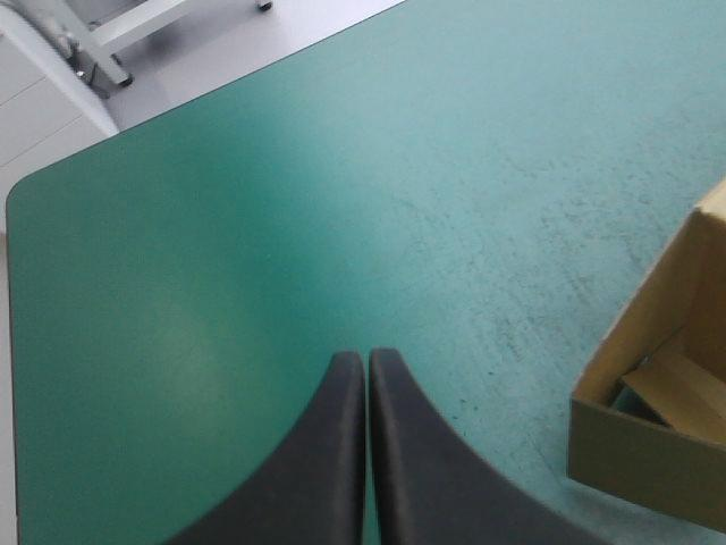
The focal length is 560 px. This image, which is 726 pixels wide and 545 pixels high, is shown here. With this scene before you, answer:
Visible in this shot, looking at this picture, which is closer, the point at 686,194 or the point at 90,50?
the point at 686,194

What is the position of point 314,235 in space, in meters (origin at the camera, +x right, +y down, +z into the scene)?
(-0.042, -0.009, 0.534)

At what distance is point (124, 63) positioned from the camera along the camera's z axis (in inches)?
75.58

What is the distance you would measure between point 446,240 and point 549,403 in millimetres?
160

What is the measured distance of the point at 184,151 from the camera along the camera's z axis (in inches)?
24.73

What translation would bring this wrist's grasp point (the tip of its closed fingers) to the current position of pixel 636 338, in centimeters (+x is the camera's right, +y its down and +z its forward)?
(16.7, 2.6, 22.3)

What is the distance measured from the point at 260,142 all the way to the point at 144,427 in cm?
30.4

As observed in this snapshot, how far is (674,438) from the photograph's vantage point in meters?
0.27

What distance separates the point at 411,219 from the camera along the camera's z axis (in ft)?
1.70

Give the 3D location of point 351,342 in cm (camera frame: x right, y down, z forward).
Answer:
(-0.6, 8.3, 47.4)

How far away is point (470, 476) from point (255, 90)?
2.055ft

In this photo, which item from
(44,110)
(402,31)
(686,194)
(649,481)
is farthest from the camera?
(44,110)

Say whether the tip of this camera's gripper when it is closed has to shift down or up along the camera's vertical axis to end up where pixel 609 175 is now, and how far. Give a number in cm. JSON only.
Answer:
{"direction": "up", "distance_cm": 9.1}

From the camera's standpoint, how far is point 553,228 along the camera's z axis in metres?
0.48

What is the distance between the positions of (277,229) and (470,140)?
8.13 inches

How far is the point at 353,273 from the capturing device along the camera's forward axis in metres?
0.51

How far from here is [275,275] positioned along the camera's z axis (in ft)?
1.72

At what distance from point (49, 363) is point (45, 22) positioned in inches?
62.58

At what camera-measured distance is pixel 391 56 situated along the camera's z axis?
0.62 metres

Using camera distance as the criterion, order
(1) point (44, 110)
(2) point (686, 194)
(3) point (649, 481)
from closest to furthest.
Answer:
(3) point (649, 481) < (2) point (686, 194) < (1) point (44, 110)

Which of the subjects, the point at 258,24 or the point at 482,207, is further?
the point at 258,24

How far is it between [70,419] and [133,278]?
13.8 centimetres

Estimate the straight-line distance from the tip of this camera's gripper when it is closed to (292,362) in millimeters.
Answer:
369

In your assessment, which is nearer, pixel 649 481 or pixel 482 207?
pixel 649 481

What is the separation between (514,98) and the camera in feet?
1.82

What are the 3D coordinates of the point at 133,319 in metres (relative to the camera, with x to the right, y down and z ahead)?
(-0.214, 0.072, 0.538)

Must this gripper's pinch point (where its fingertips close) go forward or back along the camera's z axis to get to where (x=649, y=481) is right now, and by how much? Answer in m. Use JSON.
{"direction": "forward", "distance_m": 0.205}
